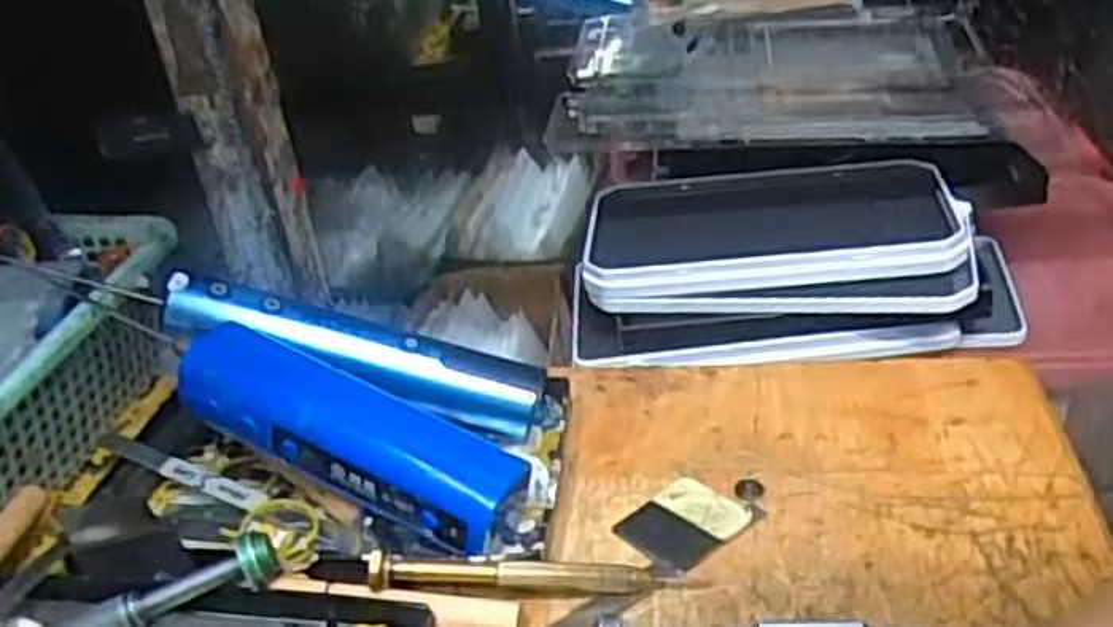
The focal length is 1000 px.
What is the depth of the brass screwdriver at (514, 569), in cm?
33.2
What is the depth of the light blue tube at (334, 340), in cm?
40.6
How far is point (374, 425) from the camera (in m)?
0.341
